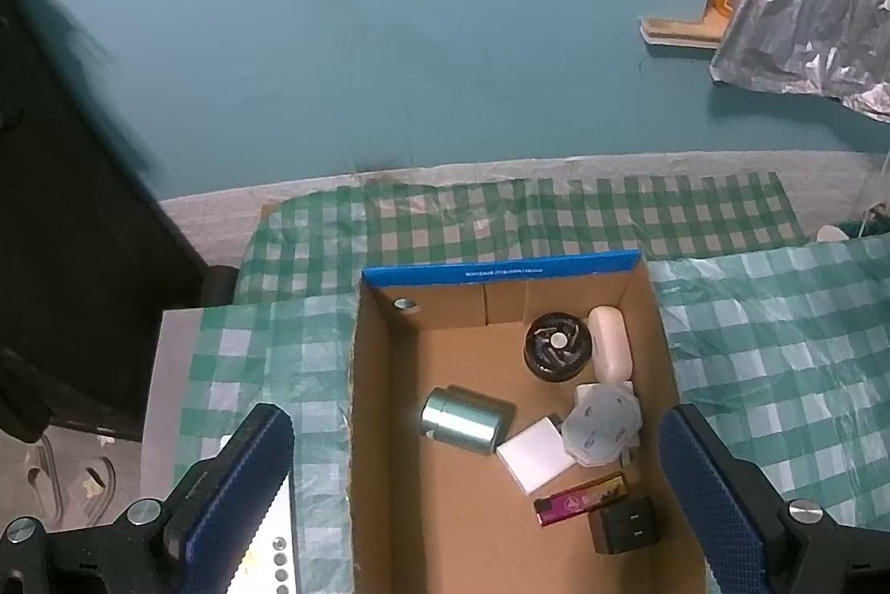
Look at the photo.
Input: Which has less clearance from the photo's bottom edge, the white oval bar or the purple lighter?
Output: the purple lighter
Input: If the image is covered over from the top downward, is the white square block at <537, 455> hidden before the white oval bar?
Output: no
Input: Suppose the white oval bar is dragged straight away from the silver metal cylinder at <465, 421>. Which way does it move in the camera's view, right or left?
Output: right
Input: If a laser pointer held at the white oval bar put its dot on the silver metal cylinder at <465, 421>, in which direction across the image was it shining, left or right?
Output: left
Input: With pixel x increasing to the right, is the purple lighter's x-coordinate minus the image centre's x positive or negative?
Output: positive
